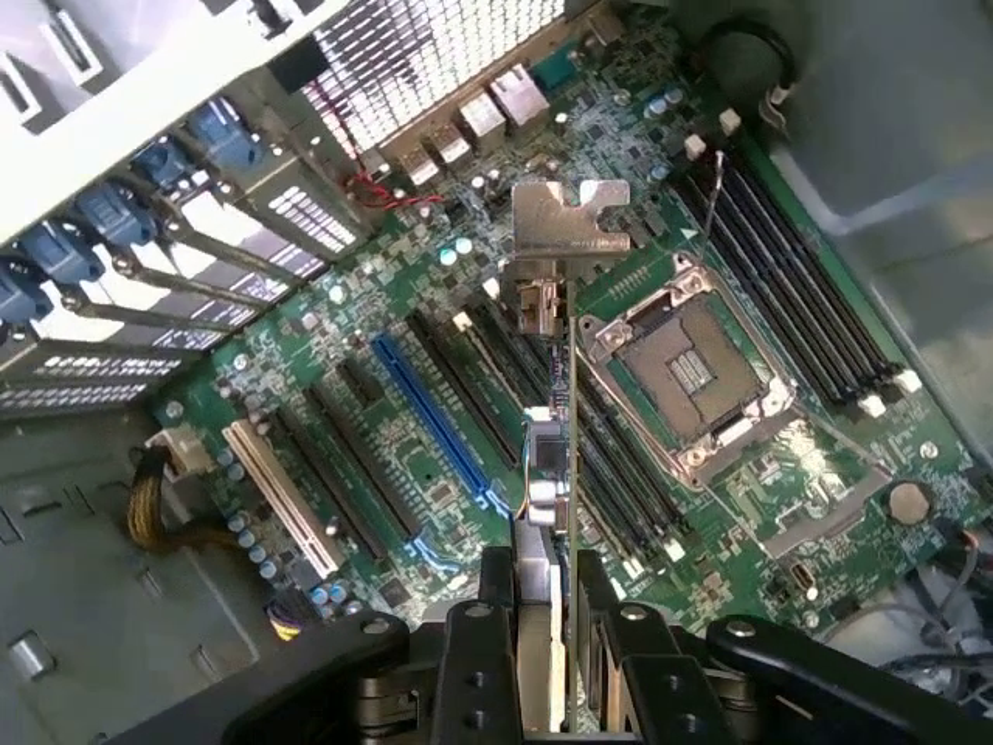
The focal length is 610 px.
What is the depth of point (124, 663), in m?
0.211
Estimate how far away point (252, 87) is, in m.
0.180
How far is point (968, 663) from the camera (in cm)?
24.9
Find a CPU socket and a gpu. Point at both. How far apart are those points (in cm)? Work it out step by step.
CPU socket: at (683, 365), depth ≈ 29.5 cm
Gpu: at (546, 467), depth ≈ 14.7 cm
Gap in the image plane ≈ 8.3 cm
Depth gap = 29.5 − 14.7 = 14.8 cm
Straight-line distance = √(gap in the image plane² + depth gap²) = √(8.3² + 14.8²) = 17.0 cm
